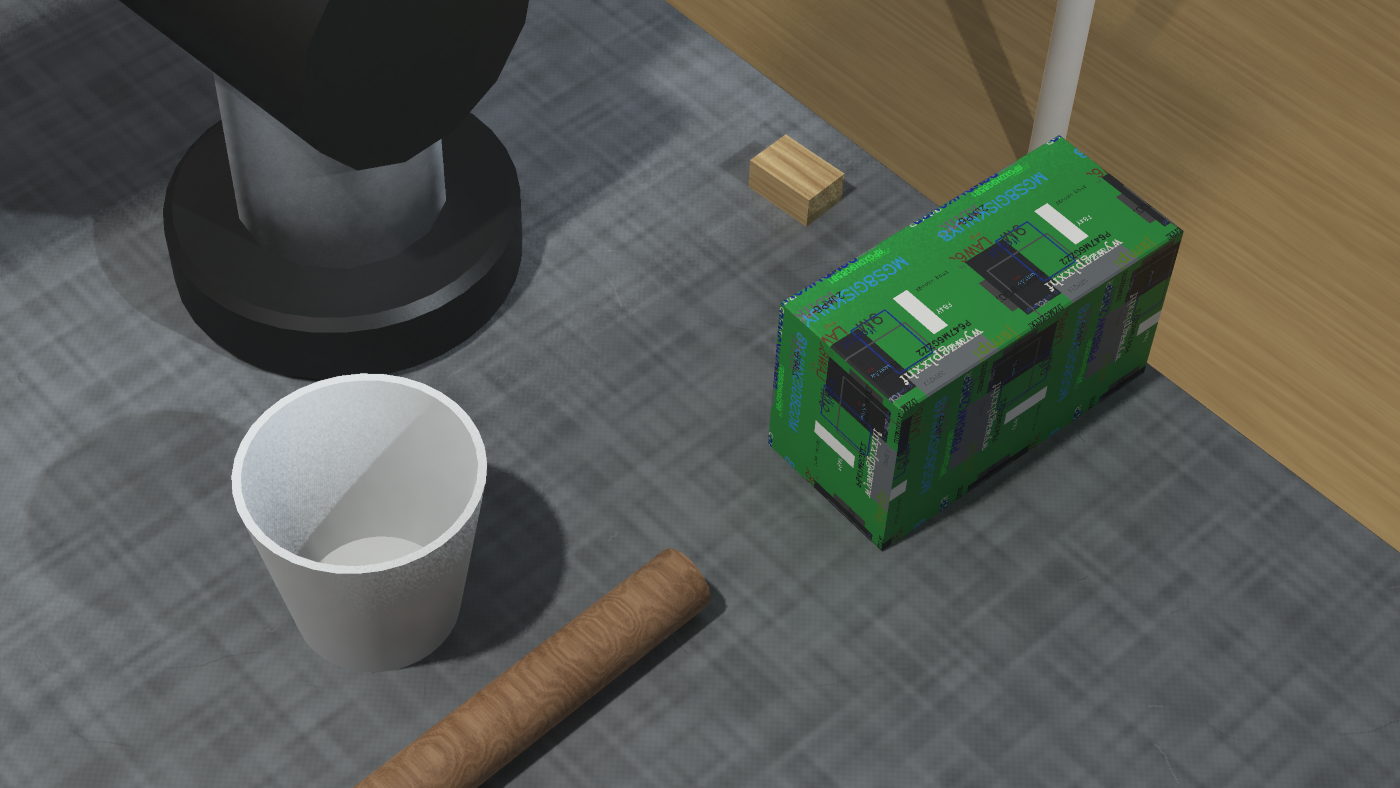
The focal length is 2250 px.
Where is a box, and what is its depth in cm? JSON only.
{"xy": [968, 338], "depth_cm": 78.1}
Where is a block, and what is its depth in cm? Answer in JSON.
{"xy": [796, 180], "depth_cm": 92.1}
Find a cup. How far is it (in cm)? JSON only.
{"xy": [361, 507], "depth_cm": 80.3}
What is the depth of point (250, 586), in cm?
80.3
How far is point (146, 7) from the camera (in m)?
0.789
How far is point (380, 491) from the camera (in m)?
0.799
